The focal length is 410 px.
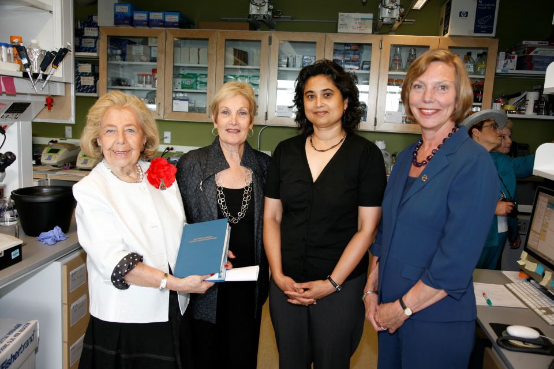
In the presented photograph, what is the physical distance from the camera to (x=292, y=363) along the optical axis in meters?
1.62

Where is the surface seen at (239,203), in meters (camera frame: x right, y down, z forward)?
(-0.16, 0.08, 1.74)

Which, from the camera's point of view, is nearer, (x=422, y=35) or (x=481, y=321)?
(x=481, y=321)

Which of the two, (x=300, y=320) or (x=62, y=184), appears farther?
(x=62, y=184)

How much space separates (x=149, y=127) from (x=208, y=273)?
2.14ft

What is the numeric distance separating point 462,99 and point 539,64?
3.04 metres

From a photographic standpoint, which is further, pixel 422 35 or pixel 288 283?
pixel 422 35

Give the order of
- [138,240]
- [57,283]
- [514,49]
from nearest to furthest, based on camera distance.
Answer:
[138,240] < [57,283] < [514,49]

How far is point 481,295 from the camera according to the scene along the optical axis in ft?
5.74

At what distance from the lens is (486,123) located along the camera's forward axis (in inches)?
109

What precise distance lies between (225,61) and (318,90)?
2.50 m

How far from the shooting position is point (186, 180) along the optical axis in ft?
5.72

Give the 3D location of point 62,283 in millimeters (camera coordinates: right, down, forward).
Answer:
(-958, 445, 1822)

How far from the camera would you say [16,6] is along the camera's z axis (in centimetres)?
224

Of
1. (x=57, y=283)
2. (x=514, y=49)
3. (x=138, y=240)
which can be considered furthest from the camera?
(x=514, y=49)

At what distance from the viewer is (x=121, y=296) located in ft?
4.78

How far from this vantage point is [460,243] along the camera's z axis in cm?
119

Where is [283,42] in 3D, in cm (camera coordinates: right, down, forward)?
(6, -133, 382)

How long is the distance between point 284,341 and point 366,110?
2730 millimetres

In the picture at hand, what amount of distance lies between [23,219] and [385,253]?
5.25 feet

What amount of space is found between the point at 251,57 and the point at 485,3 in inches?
82.6

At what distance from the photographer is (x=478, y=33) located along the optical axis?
3.55 meters

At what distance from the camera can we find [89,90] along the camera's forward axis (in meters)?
4.18
